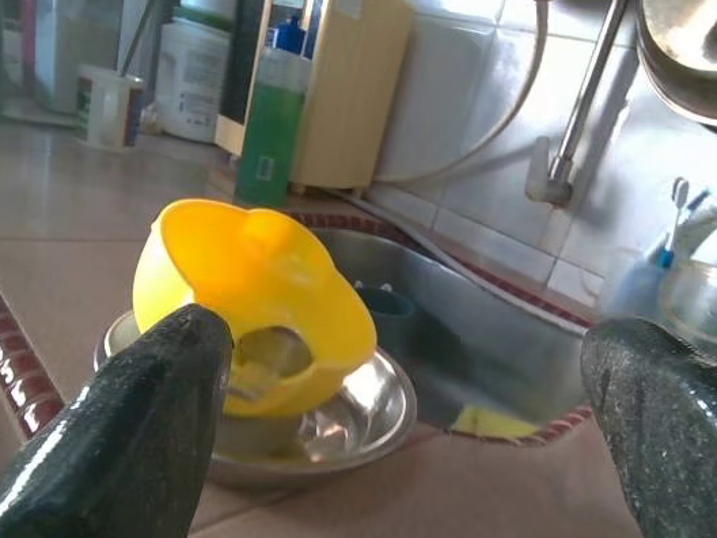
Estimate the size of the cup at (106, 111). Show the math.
True size ≈ 9.6 cm
Edges: (100, 149), (113, 71)
Size in pixels = √((113 − 100)² + (149 − 71)²) = 79 px
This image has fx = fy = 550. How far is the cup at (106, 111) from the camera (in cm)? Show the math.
Distance from the camera = focal length × true size / size in pixels = 550 × 9.6 / 79 = 66.8 cm
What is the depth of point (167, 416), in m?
0.069
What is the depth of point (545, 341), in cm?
58.2
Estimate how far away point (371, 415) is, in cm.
26.1
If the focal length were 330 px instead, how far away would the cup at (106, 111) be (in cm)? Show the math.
Distance from the camera = focal length × true size / size in pixels = 330 × 9.6 / 79 = 40.1 cm
